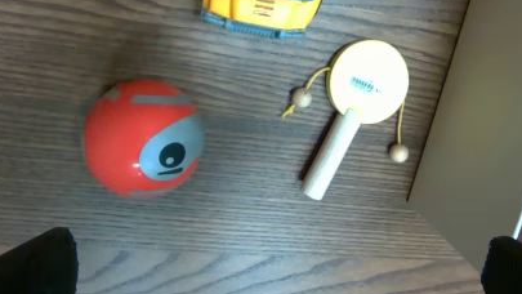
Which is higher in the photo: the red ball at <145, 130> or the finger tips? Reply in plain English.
In the photo, the red ball at <145, 130> appears higher than the finger tips.
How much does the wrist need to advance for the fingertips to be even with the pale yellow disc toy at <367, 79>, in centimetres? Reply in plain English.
Measured along the approach axis, the fingertips are short of the pale yellow disc toy at <367, 79> by 16 cm.
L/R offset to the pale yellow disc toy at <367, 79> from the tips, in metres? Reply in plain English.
The lateral offset of the pale yellow disc toy at <367, 79> from the gripper fingertips is 0.05 m right.
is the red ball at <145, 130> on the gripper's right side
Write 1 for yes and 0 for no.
0
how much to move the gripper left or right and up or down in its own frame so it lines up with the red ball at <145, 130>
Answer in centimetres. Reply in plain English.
To center the red ball at <145, 130> on the tool axis, the gripper moves 6 cm left and 2 cm down.
